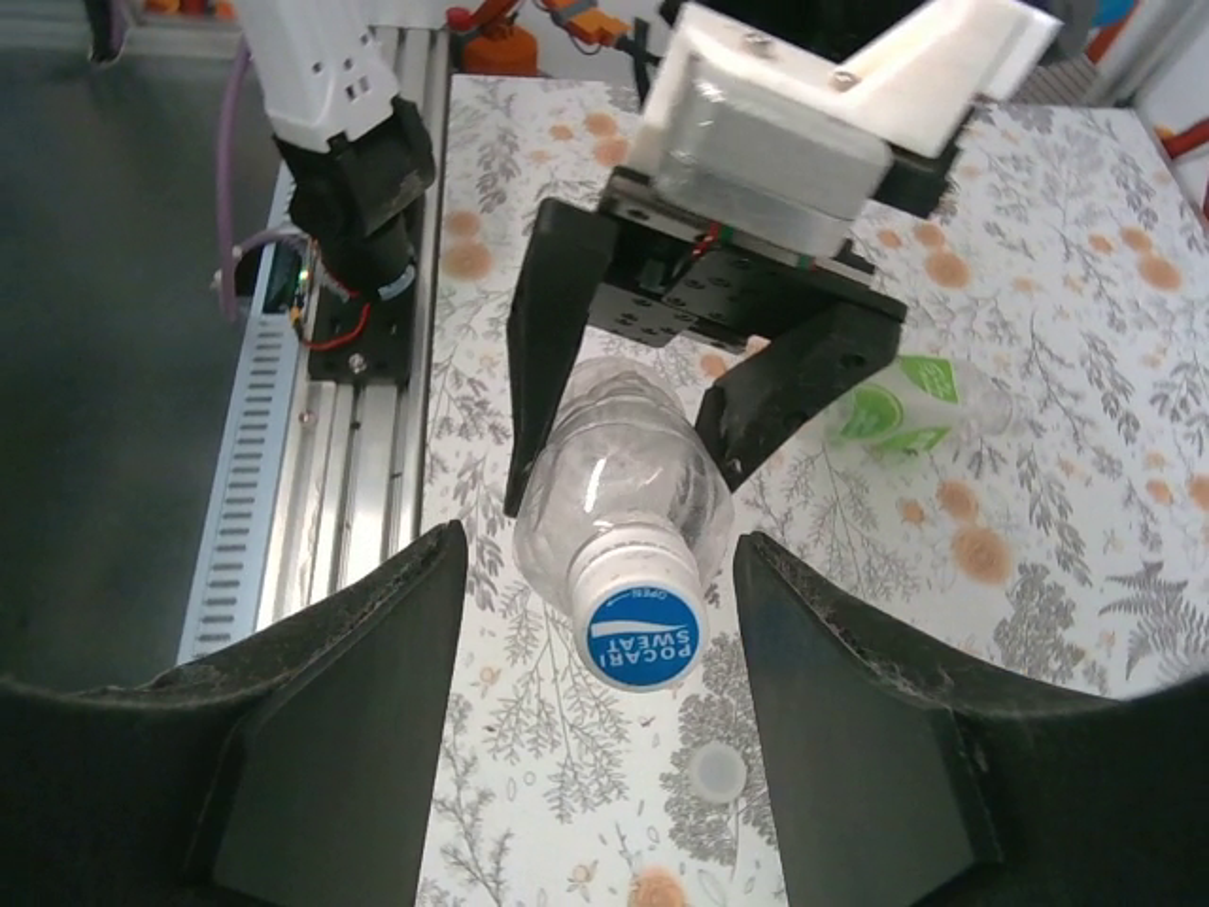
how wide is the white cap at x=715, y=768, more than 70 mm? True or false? false
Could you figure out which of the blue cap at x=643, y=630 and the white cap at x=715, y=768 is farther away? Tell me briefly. The white cap, I'd say.
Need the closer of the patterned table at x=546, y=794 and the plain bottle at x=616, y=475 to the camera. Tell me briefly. The plain bottle.
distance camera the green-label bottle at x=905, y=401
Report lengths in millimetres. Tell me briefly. Maybe 493 mm.
